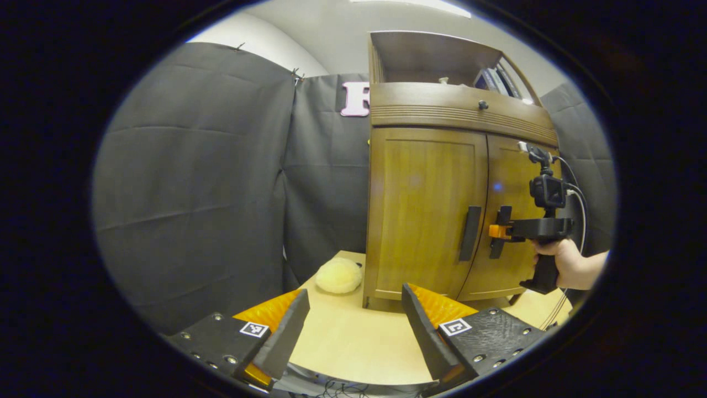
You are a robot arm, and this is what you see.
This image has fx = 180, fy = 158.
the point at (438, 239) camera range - 318 mm
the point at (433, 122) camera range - 281 mm
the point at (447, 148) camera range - 287 mm
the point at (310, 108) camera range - 909 mm
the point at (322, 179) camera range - 950 mm
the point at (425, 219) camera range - 321 mm
